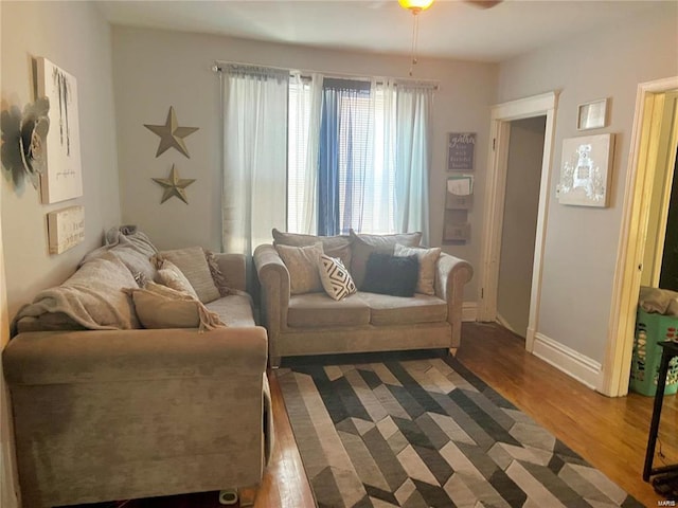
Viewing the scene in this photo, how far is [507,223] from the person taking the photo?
471 centimetres

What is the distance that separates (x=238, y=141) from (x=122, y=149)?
936mm

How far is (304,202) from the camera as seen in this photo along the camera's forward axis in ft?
13.7

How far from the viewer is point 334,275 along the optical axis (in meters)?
3.67

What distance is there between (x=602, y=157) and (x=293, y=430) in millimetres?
2712

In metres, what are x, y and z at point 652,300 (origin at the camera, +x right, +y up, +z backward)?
(2.10, -0.31, -3.10)

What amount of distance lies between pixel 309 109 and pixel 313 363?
2.19 meters

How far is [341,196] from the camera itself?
4250mm

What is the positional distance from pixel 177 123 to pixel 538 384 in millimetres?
3485

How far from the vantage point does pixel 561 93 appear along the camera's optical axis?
3604 millimetres

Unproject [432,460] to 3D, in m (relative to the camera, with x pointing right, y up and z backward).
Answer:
(0.48, -1.06, -2.36)

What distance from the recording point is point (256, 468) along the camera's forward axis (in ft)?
6.56

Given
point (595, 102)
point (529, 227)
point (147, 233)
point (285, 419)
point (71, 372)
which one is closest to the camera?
point (71, 372)

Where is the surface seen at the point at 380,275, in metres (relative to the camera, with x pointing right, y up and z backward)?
(0.35, -0.18, -3.88)

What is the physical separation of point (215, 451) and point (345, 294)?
189 centimetres

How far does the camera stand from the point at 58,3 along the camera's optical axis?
7.80 ft

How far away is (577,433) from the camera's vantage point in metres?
2.69

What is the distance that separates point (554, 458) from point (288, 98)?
329cm

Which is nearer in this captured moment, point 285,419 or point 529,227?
point 285,419

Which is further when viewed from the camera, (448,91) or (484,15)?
(448,91)

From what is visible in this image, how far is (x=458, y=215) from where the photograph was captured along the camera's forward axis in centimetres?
459

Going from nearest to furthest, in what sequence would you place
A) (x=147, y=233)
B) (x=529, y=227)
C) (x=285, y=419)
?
(x=285, y=419)
(x=147, y=233)
(x=529, y=227)

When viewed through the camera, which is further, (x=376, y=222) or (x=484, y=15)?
(x=376, y=222)
